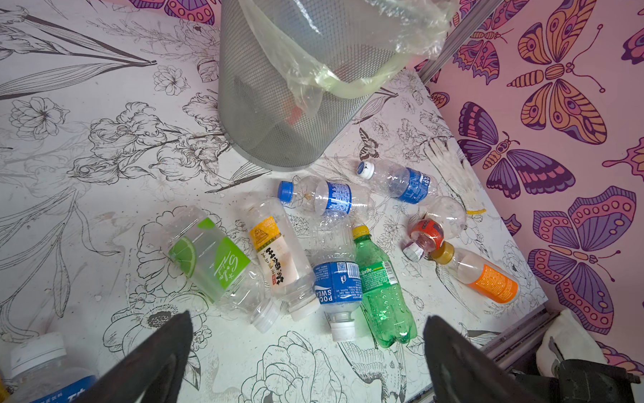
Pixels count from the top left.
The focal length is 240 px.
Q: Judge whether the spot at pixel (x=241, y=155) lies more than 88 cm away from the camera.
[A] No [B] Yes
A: A
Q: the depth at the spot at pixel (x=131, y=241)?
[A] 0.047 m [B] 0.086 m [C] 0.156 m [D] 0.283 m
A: D
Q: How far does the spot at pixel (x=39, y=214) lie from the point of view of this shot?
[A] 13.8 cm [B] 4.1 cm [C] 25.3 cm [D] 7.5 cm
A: C
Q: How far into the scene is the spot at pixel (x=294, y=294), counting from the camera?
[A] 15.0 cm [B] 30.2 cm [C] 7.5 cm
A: B
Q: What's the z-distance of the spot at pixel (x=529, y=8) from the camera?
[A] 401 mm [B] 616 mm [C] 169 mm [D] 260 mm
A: B
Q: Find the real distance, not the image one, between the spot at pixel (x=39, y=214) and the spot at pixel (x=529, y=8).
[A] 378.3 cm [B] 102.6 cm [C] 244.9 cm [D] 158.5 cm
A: B
